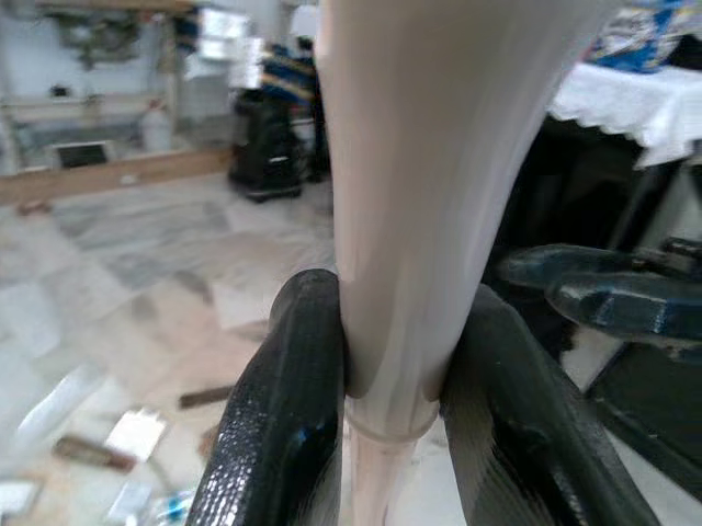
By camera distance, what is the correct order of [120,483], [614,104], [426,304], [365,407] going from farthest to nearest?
[614,104]
[120,483]
[365,407]
[426,304]

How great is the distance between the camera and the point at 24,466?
0.877 m

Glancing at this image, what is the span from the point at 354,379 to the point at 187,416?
105.5cm

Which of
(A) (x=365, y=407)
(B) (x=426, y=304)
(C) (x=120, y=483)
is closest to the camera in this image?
(B) (x=426, y=304)

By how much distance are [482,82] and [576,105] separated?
1172 mm

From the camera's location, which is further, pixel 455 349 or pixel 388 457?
pixel 388 457

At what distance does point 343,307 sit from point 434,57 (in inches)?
1.60

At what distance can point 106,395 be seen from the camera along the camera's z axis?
3.378 feet

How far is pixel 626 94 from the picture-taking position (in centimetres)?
96.3

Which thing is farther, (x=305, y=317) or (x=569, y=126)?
(x=569, y=126)

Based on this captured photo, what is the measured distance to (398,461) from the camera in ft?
0.347

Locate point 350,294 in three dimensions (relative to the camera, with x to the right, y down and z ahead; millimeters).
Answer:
(-1, 5, 70)

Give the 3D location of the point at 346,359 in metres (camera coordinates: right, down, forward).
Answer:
(-0.002, 0.018, 0.081)

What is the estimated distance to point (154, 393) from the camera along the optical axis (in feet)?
3.436

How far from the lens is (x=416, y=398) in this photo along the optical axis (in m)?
0.083

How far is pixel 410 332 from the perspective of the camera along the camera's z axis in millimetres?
69

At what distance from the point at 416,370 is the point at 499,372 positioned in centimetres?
1.6

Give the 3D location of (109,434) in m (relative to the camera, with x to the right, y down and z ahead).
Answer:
(-0.533, 0.367, 0.946)

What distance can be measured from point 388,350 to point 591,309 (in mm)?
152

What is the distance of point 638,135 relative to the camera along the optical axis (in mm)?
936

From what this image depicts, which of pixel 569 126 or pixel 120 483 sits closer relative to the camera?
pixel 120 483

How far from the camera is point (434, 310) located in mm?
67

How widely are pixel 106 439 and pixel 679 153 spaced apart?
1372mm
